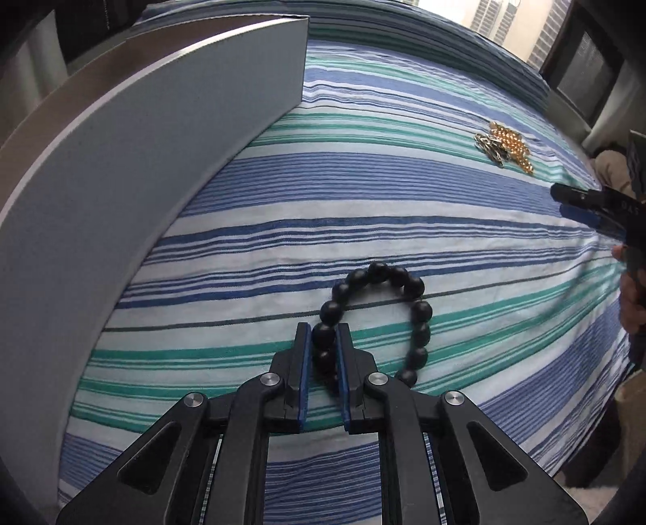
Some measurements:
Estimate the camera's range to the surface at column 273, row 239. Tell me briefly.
Depth: 5.8 in.
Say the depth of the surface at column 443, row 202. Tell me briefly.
Looks like 7.1 in.
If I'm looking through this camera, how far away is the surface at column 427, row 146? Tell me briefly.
It's 8.4 in away.
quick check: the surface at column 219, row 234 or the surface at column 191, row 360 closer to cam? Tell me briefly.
The surface at column 191, row 360, by the look of it.
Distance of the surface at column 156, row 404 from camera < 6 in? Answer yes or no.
yes
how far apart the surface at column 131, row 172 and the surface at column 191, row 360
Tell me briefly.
I'd say 4.1 in.
